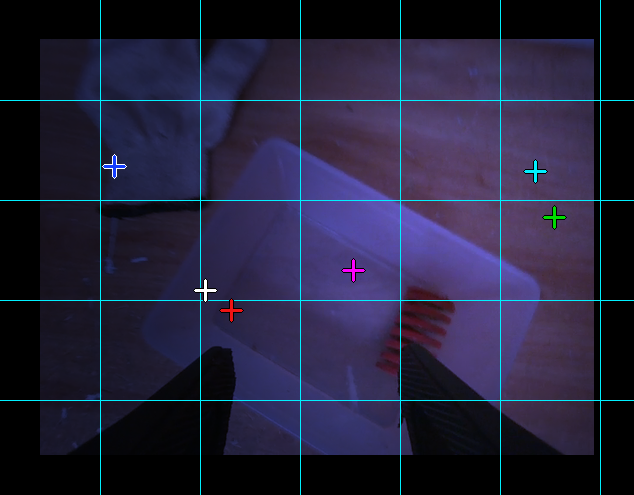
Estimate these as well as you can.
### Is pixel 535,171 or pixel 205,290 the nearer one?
Pixel 205,290 is closer.

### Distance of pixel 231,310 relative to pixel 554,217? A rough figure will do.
About 23 centimetres apart.

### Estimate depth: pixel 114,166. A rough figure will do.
I'd say 22 centimetres.

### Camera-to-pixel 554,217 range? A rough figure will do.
Looks like 23 centimetres.

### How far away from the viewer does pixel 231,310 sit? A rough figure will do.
21 centimetres or so.

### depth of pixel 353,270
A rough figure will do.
22 centimetres, roughly.

